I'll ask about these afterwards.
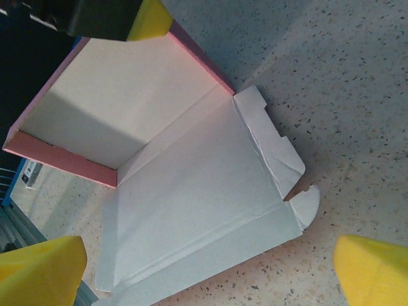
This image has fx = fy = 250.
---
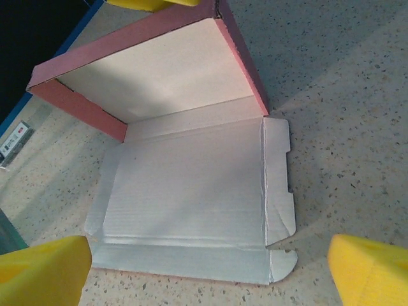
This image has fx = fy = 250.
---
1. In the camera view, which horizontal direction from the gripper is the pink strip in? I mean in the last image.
left
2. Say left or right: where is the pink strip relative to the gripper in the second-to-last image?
left
